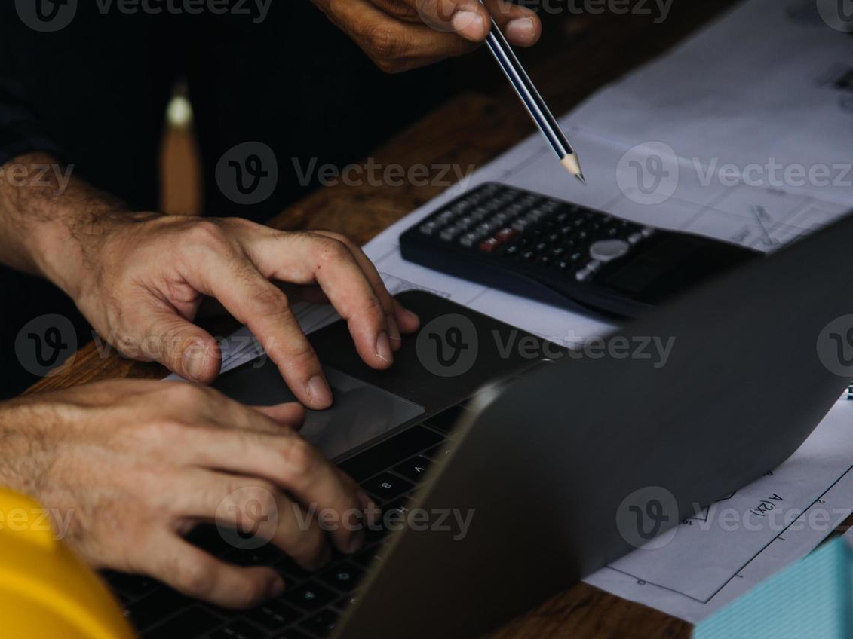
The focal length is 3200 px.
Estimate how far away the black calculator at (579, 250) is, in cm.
171.2
